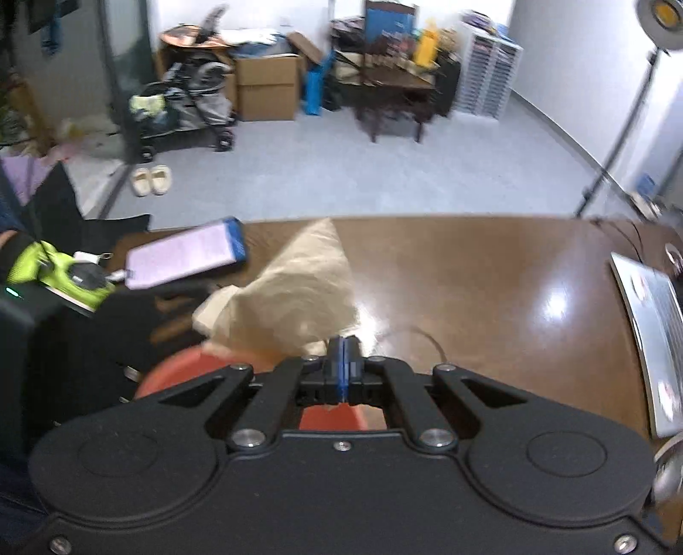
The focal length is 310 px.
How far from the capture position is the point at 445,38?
6.423 feet

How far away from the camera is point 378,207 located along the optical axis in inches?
62.60

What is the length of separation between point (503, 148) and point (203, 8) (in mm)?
2505

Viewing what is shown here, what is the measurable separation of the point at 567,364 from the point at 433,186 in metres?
1.54

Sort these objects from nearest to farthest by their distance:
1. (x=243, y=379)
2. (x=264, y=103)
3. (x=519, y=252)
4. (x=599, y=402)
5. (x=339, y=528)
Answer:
(x=339, y=528), (x=243, y=379), (x=599, y=402), (x=519, y=252), (x=264, y=103)

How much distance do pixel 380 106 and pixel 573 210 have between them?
1532mm

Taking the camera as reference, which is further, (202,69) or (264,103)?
(264,103)

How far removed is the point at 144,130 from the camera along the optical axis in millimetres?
1647

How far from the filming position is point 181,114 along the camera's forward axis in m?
1.64

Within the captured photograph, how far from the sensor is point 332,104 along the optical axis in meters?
2.19

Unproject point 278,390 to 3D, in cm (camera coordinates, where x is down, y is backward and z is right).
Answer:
(3.2, -7.8, -1.7)

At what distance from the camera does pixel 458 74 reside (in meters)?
2.05

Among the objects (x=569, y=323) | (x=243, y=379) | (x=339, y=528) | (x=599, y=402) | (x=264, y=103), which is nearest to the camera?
(x=339, y=528)

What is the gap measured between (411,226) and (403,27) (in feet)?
6.73

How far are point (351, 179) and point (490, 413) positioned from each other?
172.8 centimetres

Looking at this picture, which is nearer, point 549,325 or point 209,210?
point 549,325

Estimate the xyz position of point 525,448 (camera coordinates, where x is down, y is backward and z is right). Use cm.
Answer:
(3.4, -4.7, 3.5)

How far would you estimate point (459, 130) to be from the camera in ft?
7.42

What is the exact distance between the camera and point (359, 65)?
1.92 m

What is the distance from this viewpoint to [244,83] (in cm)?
182.8

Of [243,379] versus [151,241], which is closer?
[243,379]

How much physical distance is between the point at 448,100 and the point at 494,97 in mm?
518

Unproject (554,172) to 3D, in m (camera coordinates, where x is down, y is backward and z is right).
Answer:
(-0.773, -2.102, 1.706)
